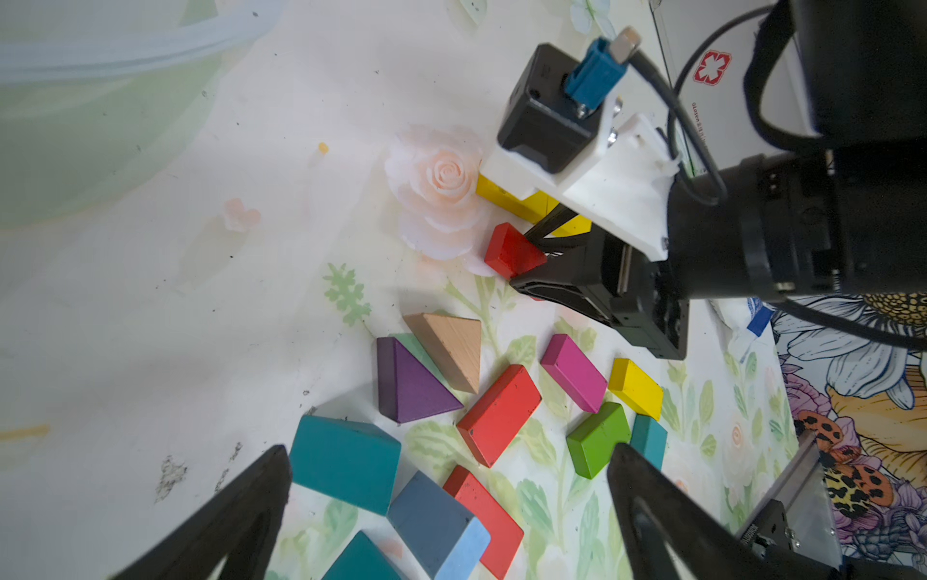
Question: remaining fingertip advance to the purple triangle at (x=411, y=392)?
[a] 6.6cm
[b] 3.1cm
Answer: [a]

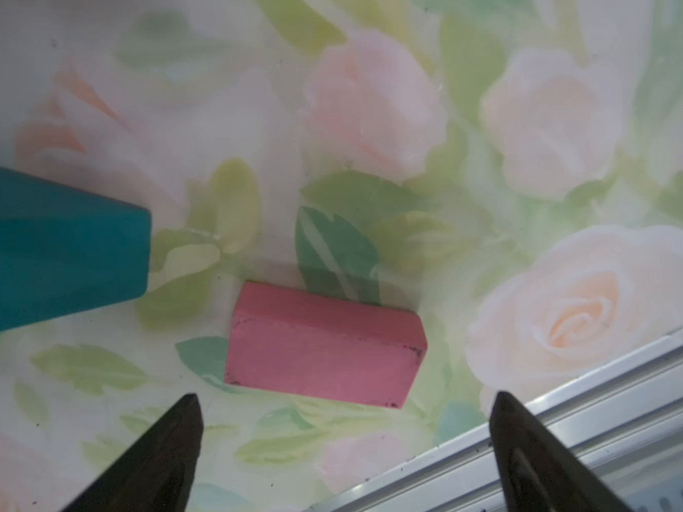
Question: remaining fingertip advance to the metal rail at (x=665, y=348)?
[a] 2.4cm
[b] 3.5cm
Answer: [b]

